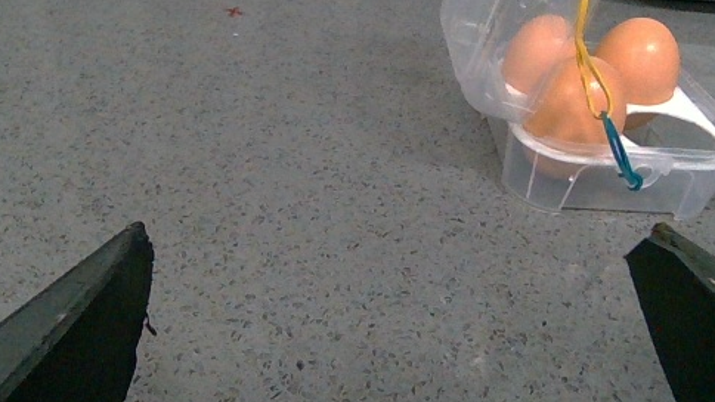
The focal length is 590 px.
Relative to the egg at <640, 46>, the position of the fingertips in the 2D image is lower.
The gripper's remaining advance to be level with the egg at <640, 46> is 186 mm.
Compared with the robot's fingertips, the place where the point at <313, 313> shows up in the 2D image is lower.
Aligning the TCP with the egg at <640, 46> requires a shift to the right.
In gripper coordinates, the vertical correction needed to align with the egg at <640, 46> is 41 mm down.
